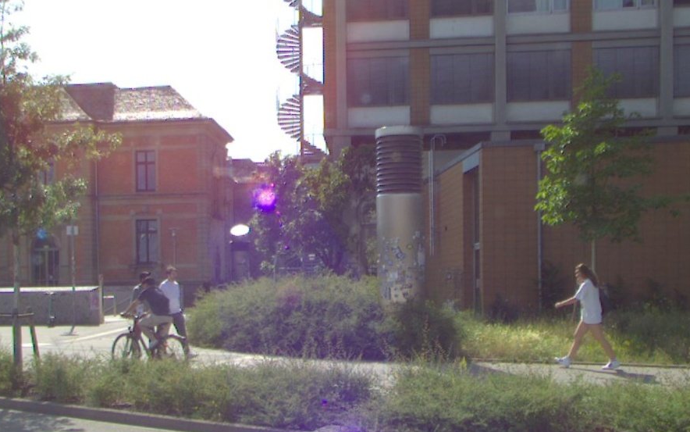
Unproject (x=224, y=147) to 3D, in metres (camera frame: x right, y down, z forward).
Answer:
(-8.14, -4.40, 51.82)

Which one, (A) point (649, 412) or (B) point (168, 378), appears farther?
(B) point (168, 378)

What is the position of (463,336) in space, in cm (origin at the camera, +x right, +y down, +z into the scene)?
(214, 211, 1398)

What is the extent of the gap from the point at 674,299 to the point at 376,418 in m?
15.6

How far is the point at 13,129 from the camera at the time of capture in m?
11.4

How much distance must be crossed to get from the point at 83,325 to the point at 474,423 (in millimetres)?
21125

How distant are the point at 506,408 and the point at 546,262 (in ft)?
48.4

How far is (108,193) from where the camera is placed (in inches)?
1833

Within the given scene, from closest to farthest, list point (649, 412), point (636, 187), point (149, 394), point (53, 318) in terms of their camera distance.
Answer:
1. point (649, 412)
2. point (149, 394)
3. point (636, 187)
4. point (53, 318)

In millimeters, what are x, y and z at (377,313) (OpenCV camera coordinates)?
(615, 1829, 14856)

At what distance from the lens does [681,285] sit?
21.1 meters

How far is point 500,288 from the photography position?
848 inches

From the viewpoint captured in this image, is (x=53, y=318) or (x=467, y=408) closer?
(x=467, y=408)

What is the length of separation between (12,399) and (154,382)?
235 centimetres

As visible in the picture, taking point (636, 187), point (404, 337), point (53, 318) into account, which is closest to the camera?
point (404, 337)

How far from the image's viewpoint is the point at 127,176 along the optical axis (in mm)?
46645

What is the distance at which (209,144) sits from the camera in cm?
4723

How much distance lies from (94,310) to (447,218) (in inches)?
512

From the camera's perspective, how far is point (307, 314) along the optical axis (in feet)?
51.0

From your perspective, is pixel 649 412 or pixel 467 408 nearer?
pixel 649 412

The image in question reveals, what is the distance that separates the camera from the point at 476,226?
24.3 metres

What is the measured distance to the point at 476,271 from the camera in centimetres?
2401

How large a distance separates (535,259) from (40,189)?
46.6 ft
